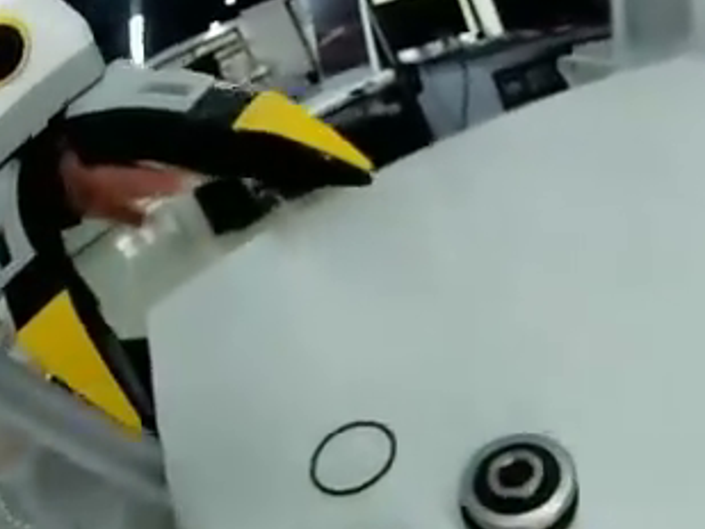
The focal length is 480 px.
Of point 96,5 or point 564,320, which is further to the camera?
point 96,5

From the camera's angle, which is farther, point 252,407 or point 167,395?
point 167,395

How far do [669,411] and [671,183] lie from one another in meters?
0.249

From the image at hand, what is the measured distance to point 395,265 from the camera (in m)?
0.372

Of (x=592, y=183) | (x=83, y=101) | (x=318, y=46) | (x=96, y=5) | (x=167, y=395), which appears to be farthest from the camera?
(x=96, y=5)

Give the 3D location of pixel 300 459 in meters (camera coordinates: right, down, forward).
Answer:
(-0.028, 0.095, 0.224)

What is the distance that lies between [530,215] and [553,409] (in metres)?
0.210

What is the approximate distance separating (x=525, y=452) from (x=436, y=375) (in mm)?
91

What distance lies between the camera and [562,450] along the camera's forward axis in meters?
0.147

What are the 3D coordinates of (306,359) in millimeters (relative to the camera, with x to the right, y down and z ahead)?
(-30, 60, 304)

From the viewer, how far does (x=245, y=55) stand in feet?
15.342

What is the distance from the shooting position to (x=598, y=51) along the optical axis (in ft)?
5.321

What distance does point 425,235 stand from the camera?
0.399 metres

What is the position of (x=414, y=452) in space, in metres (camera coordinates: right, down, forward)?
(0.027, 0.083, 0.200)

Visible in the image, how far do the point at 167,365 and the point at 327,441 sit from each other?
0.699 ft

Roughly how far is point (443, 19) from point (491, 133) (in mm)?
2274

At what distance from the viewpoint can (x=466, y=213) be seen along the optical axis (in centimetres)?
40.9

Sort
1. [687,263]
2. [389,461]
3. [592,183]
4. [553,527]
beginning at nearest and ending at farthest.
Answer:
1. [553,527]
2. [389,461]
3. [687,263]
4. [592,183]

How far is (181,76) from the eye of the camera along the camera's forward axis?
0.547 ft

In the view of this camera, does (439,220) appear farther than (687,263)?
Yes

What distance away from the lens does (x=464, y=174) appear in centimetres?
50.9

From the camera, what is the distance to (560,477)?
13.7 centimetres

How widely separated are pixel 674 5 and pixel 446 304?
1724 millimetres
